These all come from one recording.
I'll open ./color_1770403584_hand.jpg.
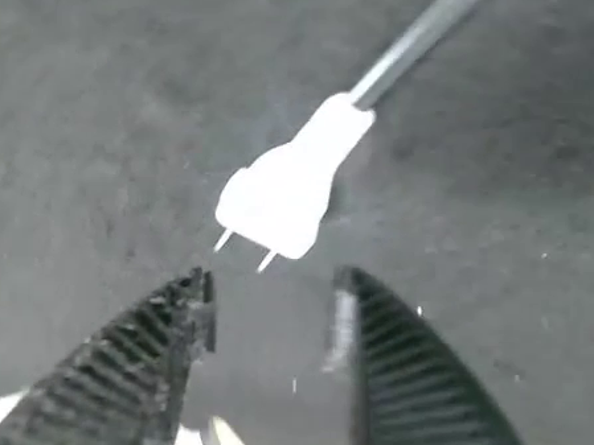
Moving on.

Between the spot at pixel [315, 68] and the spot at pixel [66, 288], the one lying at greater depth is the spot at pixel [66, 288].
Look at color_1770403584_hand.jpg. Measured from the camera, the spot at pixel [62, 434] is 8 centimetres away.
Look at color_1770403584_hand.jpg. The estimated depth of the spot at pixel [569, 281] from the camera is 16 centimetres.
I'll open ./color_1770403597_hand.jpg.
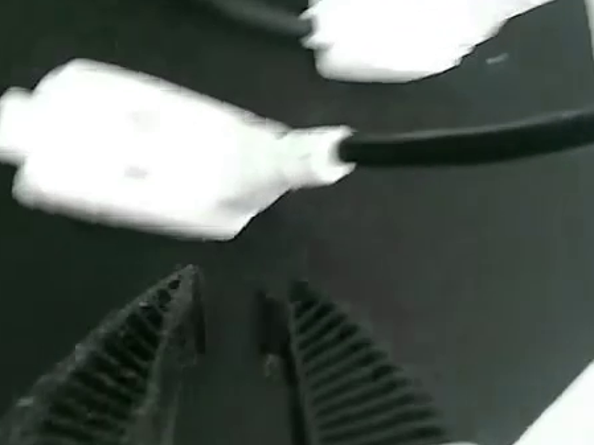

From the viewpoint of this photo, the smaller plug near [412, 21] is 19 centimetres away.
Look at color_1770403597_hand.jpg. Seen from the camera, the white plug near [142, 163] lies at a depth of 14 centimetres.
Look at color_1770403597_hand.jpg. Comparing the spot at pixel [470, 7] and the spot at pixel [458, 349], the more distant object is the spot at pixel [458, 349].
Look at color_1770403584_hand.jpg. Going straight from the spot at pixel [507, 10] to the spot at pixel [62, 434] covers 11 centimetres.
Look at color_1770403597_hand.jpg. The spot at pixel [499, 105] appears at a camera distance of 27 centimetres.
